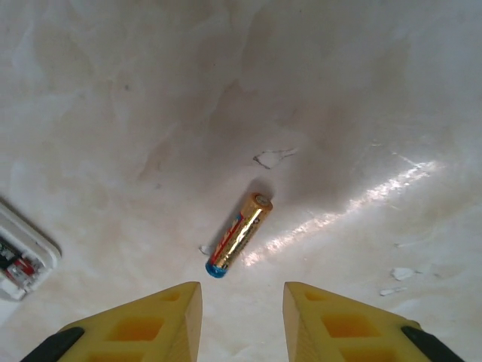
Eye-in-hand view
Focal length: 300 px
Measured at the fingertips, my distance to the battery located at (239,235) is 2.9 cm.
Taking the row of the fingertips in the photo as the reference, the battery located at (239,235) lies above it.
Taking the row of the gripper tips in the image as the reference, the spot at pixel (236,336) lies below it.
